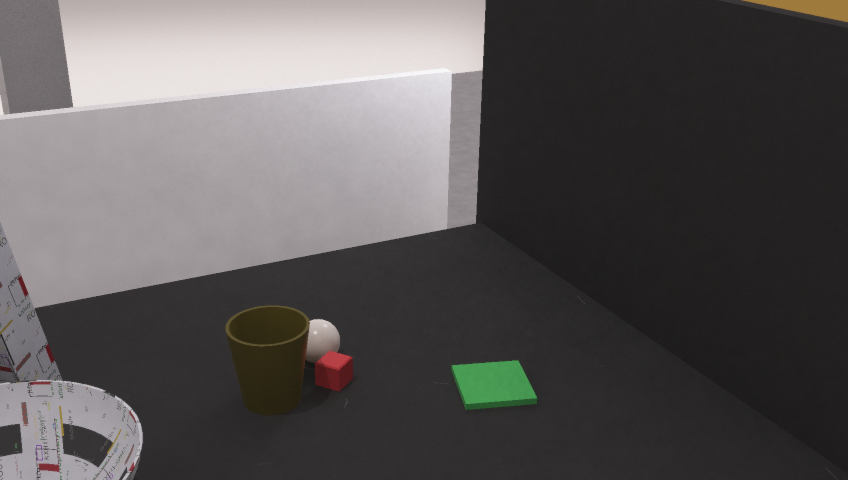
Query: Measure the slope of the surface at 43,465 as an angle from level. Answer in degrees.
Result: 52
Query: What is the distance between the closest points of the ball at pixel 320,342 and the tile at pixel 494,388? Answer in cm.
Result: 11
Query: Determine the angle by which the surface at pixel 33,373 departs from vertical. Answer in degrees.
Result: 0
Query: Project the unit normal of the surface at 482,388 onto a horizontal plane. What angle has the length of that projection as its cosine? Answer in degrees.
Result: 90
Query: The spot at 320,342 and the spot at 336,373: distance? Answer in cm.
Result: 4
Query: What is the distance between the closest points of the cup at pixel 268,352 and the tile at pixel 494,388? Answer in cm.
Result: 14
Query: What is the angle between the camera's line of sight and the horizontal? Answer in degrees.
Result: 24
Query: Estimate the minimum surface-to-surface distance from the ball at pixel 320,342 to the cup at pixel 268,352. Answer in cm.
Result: 3
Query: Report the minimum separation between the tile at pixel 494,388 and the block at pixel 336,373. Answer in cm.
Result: 10
